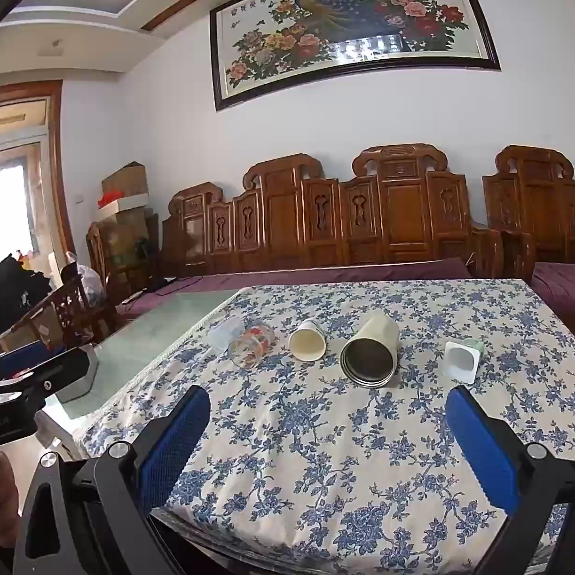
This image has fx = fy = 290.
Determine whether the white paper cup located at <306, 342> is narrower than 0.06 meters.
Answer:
No.
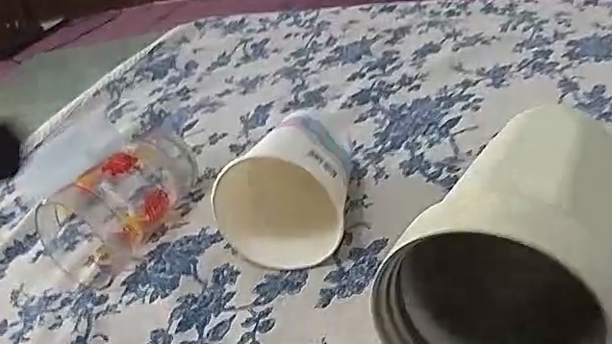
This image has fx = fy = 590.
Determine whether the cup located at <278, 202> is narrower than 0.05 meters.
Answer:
No.
